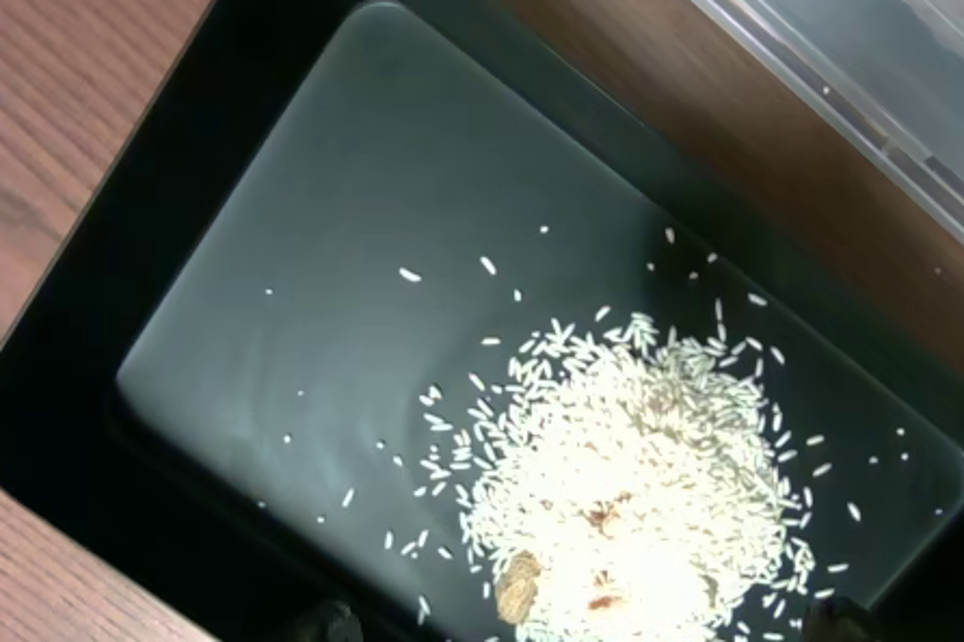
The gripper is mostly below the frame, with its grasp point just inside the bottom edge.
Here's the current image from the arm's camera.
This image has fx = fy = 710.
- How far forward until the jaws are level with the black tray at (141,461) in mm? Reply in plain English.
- Roughly 127 mm.
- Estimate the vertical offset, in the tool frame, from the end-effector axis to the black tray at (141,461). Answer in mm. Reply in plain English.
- It's 52 mm down.
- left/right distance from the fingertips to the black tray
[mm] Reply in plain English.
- Just about 144 mm left.
